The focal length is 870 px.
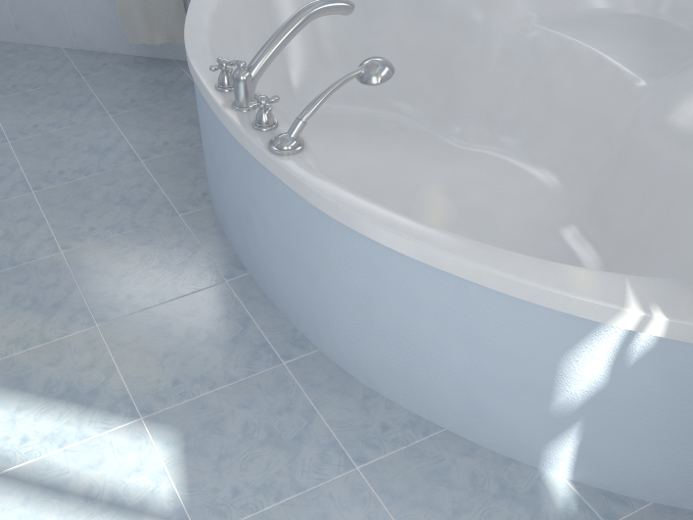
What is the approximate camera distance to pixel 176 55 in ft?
10.4

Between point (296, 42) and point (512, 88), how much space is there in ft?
2.31

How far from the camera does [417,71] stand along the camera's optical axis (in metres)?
2.70

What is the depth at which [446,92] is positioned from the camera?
264 cm

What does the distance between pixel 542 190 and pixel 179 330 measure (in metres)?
1.07

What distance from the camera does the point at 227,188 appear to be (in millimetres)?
2135

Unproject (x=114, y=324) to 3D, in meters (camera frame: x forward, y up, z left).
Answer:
(2.04, -0.15, 0.55)

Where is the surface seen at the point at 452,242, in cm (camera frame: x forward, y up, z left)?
(153, 3, -19)

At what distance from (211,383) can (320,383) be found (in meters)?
0.24

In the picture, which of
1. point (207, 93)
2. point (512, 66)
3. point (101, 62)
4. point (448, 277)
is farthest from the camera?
point (101, 62)

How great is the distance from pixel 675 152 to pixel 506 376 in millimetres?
731

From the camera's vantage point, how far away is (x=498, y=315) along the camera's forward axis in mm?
1526

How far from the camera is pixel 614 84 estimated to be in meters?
2.27

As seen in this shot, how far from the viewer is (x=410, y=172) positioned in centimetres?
250

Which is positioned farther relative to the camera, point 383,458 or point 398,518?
point 383,458

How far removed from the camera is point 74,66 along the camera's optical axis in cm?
316

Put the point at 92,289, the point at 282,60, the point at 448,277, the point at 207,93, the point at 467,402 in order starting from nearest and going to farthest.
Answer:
the point at 448,277 < the point at 467,402 < the point at 207,93 < the point at 92,289 < the point at 282,60

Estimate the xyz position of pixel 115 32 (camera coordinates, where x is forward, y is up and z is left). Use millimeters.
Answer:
(3183, 839, 852)

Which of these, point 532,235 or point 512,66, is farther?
point 512,66

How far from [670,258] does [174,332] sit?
111cm

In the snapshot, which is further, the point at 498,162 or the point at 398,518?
the point at 498,162

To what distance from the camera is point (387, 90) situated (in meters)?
2.75

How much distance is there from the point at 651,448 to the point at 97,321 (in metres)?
1.25
